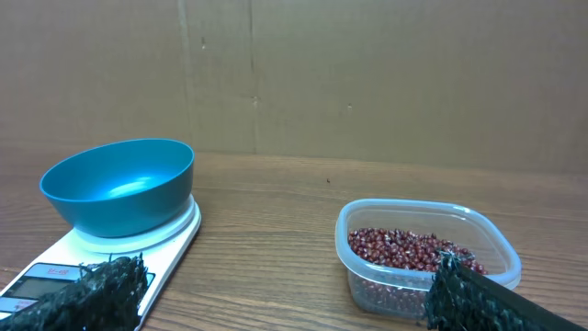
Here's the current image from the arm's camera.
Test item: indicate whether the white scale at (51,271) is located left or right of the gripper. I'd say left.
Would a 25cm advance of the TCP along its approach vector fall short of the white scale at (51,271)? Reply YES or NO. NO.
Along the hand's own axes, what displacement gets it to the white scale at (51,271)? It's 255mm to the left, 162mm down and 163mm forward in the gripper's frame.
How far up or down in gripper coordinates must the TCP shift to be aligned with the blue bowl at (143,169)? The gripper's vertical error to the blue bowl at (143,169), expressed in its own frame, is 117mm down.
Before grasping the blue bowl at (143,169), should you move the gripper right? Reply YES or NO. NO.
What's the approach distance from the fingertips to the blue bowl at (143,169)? Looks like 320mm.
